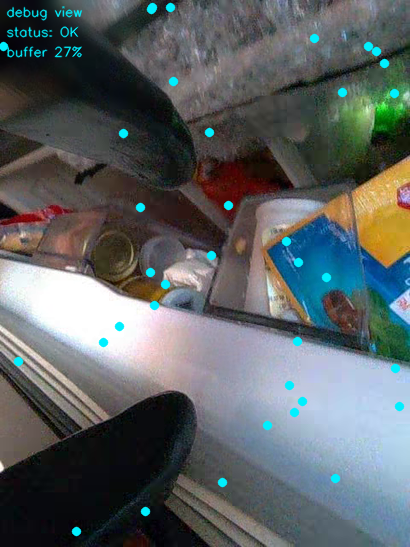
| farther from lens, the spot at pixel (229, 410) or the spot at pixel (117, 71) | the spot at pixel (229, 410) |
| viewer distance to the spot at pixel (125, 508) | 6.3 centimeters |
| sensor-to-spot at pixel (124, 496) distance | 6.6 centimeters |
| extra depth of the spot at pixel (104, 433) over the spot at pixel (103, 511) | 2.6 centimeters |
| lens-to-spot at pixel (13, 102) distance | 6.1 centimeters |
